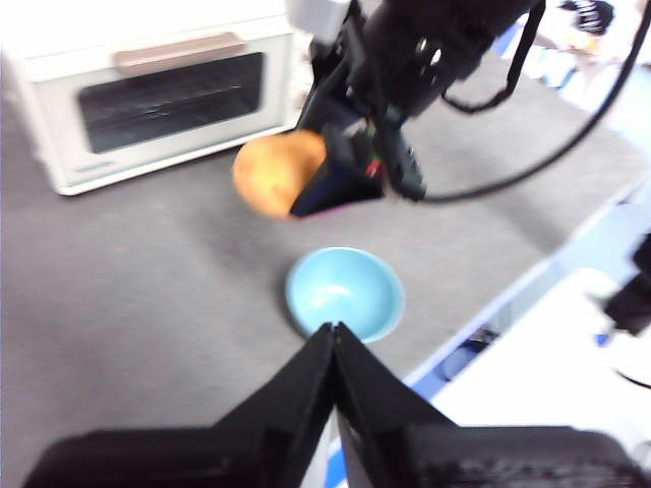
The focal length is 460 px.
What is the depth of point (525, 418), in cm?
49.0
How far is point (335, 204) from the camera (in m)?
0.351
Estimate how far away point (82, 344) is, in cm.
45.4
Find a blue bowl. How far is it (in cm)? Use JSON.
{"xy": [336, 285], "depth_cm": 53.6}
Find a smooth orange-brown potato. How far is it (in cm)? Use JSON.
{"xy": [275, 167], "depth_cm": 34.4}
